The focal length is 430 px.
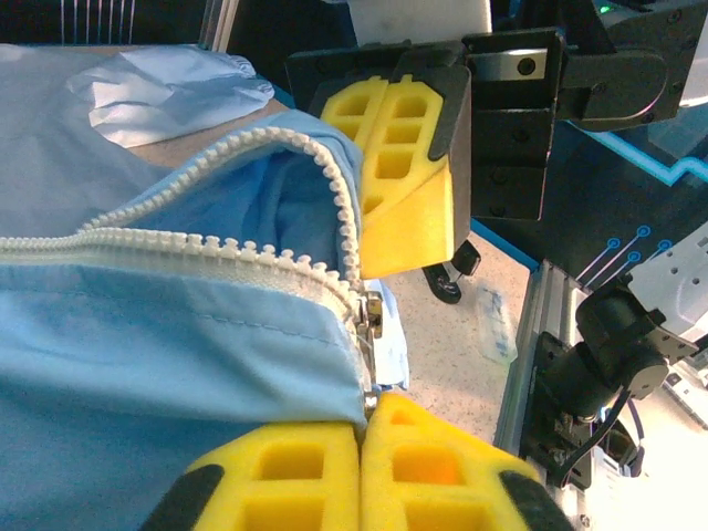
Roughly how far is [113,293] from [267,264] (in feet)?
0.098

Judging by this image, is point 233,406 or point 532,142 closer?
point 233,406

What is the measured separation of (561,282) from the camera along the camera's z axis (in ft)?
2.347

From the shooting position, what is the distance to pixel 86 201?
0.366 m

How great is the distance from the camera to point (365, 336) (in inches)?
3.73

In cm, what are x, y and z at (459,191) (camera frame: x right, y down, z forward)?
(3.2, -2.2, 13.0)

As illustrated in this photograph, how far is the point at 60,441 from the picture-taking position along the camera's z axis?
0.264 feet

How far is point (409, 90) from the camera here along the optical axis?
13.6 centimetres

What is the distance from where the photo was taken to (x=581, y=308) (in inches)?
16.85

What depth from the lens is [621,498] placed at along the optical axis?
1.352ft

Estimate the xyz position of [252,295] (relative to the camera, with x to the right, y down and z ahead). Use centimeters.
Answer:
(-1.8, 0.5, 7.6)

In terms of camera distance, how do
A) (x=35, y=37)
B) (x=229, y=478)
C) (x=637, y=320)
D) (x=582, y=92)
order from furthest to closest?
(x=35, y=37) → (x=637, y=320) → (x=582, y=92) → (x=229, y=478)

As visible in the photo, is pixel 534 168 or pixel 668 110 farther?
pixel 668 110

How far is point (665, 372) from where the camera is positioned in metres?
0.367

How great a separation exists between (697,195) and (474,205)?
624 millimetres

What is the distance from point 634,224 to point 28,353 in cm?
77.1

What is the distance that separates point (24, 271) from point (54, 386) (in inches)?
0.86
